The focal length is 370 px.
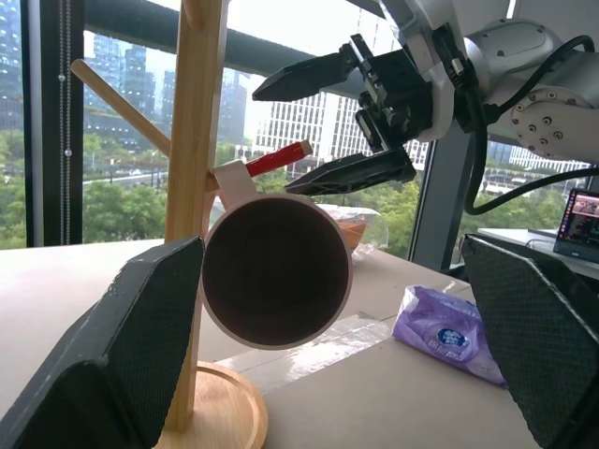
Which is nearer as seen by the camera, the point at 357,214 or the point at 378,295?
the point at 378,295

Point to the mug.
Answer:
(276, 271)

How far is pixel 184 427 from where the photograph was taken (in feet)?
0.797

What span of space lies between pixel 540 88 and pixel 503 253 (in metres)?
0.224

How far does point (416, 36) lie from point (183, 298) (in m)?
0.207

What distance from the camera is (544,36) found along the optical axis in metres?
0.256

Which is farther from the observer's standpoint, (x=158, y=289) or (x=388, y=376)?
(x=388, y=376)

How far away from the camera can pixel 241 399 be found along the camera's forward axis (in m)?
0.280

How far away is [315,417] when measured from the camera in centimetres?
29.1

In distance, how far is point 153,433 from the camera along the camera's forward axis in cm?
6.8

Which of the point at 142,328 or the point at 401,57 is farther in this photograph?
the point at 401,57

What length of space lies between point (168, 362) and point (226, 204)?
13.7 centimetres

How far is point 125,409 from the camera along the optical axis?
6.0 centimetres

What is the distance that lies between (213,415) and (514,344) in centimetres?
23.8

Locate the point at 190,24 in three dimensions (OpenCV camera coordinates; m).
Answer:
(-0.054, -0.101, 0.183)

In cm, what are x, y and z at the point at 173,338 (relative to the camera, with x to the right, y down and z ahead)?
(-2.6, 2.3, 7.6)

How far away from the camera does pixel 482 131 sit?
238 millimetres

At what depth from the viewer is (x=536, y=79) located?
9.42 inches
